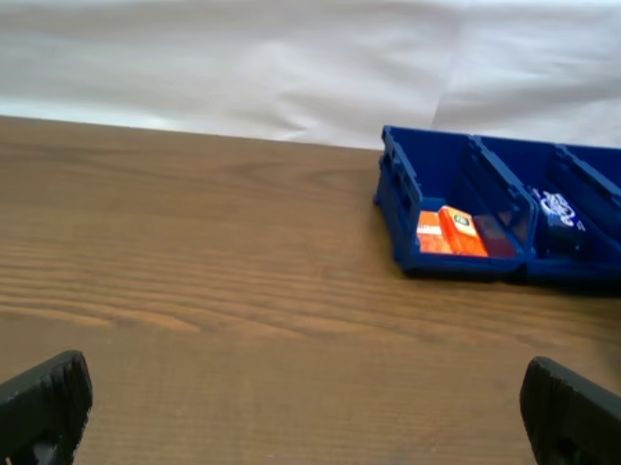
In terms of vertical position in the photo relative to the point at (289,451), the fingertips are further up.
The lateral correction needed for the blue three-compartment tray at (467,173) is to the right.
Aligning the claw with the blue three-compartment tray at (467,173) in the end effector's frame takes 15 cm right and 9 cm down.
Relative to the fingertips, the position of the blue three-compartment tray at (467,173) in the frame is higher.
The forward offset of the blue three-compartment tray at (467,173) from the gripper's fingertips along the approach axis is 37 cm.
